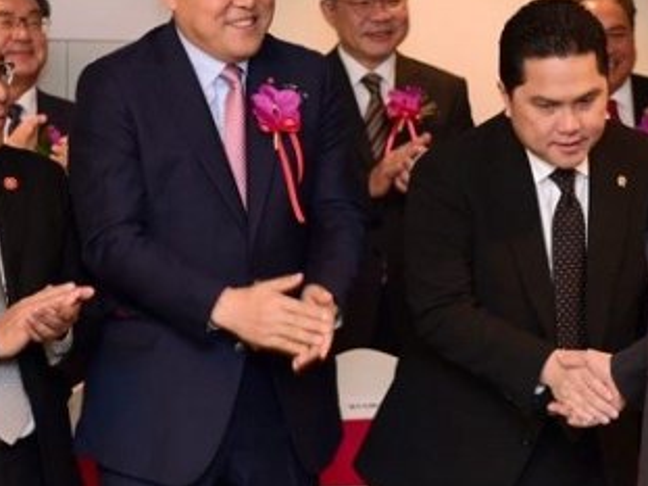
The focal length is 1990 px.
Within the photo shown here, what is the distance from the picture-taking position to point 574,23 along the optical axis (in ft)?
12.8

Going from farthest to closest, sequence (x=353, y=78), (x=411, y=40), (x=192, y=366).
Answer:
1. (x=411, y=40)
2. (x=353, y=78)
3. (x=192, y=366)

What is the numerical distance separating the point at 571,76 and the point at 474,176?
11.4 inches

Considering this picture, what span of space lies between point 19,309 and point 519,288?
98 centimetres

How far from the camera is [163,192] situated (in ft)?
12.7

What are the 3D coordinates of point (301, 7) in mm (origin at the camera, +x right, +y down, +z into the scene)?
(-83, -850, 7162)

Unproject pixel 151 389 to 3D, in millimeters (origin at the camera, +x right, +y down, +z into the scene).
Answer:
(-336, 283, 3863)

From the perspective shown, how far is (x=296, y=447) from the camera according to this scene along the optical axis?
390 centimetres

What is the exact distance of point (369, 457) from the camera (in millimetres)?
4105

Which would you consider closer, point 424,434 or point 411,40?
point 424,434

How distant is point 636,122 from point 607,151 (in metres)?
1.84

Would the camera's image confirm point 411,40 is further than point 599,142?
Yes

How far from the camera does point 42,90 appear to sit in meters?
6.32

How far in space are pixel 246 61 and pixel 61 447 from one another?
853 millimetres

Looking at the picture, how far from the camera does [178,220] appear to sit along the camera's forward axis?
386 centimetres

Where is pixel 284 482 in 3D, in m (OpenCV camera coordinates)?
(-0.08, 0.47, 3.92)

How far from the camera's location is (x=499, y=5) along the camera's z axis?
748 cm

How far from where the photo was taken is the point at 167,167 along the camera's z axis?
12.7ft

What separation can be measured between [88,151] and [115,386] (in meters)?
0.47

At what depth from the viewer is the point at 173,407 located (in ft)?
12.6

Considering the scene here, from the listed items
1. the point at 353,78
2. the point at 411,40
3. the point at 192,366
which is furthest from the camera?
the point at 411,40

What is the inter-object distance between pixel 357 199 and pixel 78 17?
9.57 ft

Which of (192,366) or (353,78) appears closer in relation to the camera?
(192,366)
